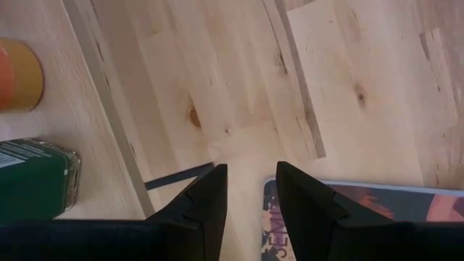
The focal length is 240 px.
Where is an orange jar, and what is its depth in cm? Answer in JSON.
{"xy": [22, 77], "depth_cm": 13.6}
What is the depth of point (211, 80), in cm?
27.8
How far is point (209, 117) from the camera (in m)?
0.285
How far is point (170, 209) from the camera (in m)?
0.063
